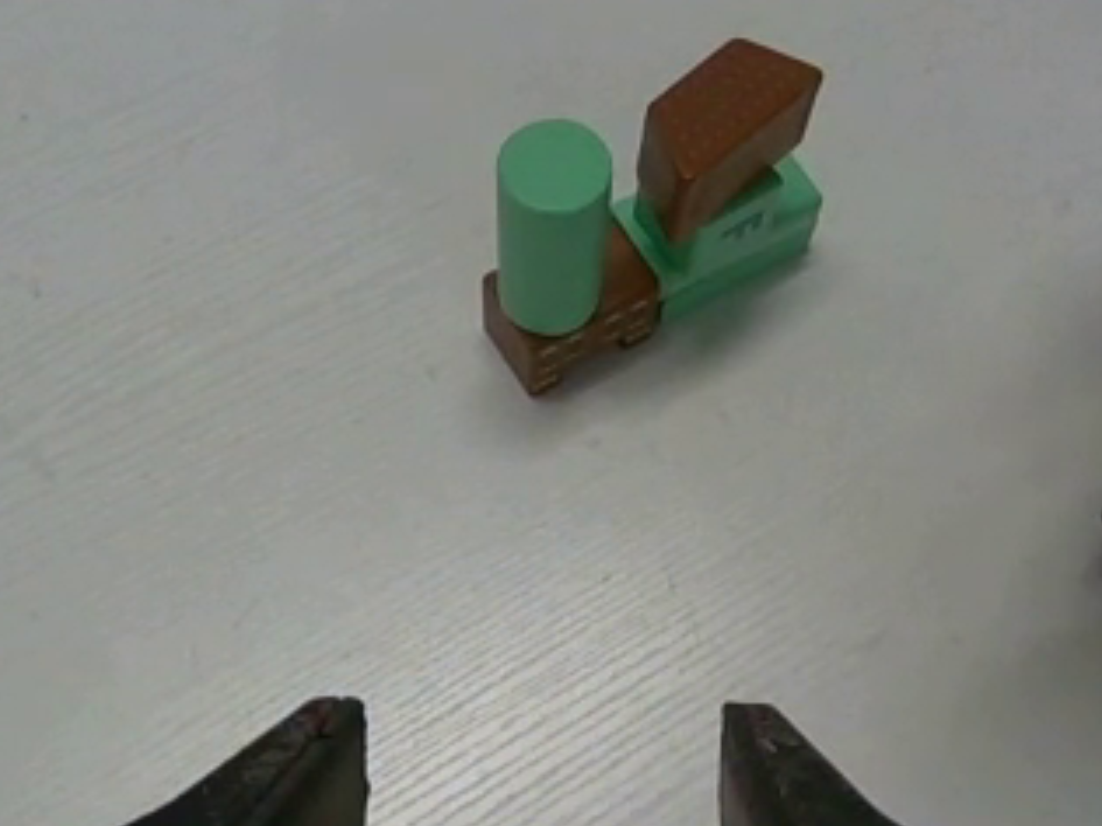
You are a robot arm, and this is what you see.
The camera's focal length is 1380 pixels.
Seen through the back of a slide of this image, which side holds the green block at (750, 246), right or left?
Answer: Left.
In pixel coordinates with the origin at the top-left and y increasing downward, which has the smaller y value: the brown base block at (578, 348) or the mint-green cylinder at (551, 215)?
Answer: The mint-green cylinder.
